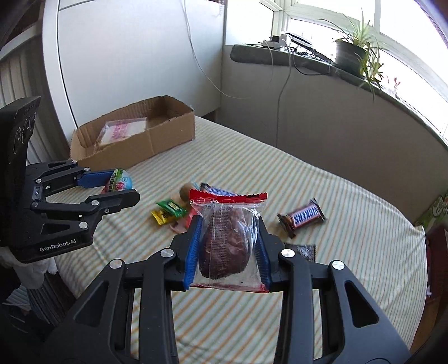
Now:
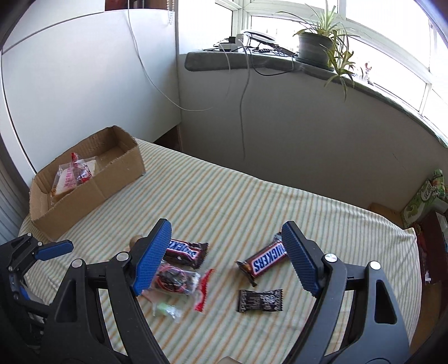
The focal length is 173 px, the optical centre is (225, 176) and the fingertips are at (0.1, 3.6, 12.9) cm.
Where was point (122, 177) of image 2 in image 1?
[174, 136]
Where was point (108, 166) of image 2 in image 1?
[163, 124]
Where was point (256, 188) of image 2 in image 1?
[295, 163]
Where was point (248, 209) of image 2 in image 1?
[288, 177]
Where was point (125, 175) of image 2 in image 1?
[177, 135]
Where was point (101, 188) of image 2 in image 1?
[152, 142]
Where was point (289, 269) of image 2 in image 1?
[320, 230]
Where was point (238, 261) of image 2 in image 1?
[280, 214]
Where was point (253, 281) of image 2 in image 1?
[292, 232]
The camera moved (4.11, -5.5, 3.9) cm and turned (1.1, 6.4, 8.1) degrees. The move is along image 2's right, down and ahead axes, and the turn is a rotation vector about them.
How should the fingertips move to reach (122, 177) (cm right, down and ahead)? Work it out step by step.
Match in image 1: (174, 136)
Lens distortion: too large to triangulate
Estimated depth ≈ 26.7 cm
Right of the camera ≈ -18.1 cm
Down from the camera ≈ 0.2 cm
From the fingertips = (right, down, depth) − fingertips = (-18.1, 0.2, 26.7) − (0.1, 3.6, 12.9) = (-18.2, -3.4, 13.8) cm
Between the fingers? no
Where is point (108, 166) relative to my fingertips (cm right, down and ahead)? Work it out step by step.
Match in image 1: (163, 124)
Lens distortion: too large to triangulate
Estimated depth ≈ 23.0 cm
Right of the camera ≈ -18.6 cm
Down from the camera ≈ -1.6 cm
From the fingertips = (right, down, depth) − fingertips = (-18.6, -1.6, 23.0) − (0.1, 3.6, 12.9) = (-18.7, -5.2, 10.1) cm
Between the fingers? no
